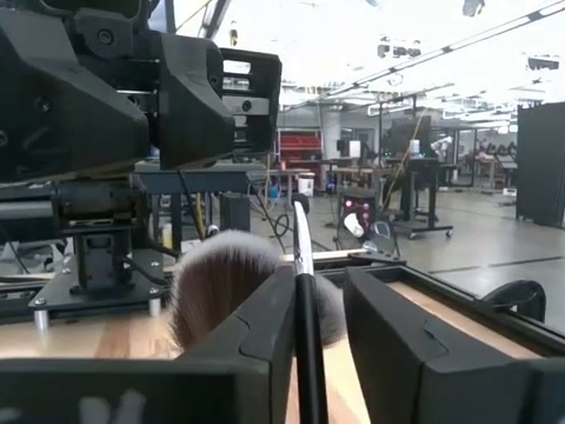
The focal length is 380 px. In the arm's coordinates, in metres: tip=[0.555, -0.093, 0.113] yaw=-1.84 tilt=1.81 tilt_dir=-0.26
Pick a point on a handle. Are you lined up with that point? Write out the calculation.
Handle: pixel (305, 342)
Going straight down, the gripper lands: below the picture
Error right in the picture: about -0.003 m
Error up in the picture: about -0.018 m (as if seen from straight overhead; perspective puts the point's pixel above the landing spot)
Picture right, in the arm's axes = (cos(yaw), sin(yaw)) = (cos(-1.84), sin(-1.84)) = (-0.266, -0.964)
Picture up, in the arm's axes = (-sin(yaw), cos(yaw)) = (0.964, -0.266)
Move = error right * picture right + error up * picture up = -0.003 * (-0.266, -0.964) + (-0.018) * (0.964, -0.266) = (-0.017, 0.008) m
Target = tip + move = (0.555, -0.093) + (-0.017, 0.008) = (0.538, -0.085) m
Distance to move = sqrt((-0.017)^2 + 0.008^2) = 0.019 m
Lined up (within 0.02 m)? 0.019 < 0.02, so yes
